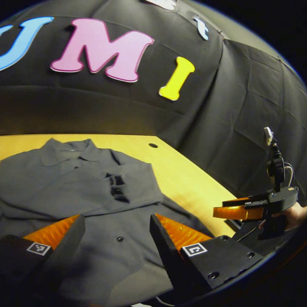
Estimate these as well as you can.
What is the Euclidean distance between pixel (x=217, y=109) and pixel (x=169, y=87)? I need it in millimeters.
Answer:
roughly 348 mm
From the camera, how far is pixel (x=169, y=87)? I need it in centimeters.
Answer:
roughly 64.2 cm
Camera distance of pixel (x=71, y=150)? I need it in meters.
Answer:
roughly 0.435 m
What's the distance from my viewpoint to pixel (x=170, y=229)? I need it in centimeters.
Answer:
roughly 10.2 cm
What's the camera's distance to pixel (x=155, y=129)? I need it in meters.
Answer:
roughly 0.830 m
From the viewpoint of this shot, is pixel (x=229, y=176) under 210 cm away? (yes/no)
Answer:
yes
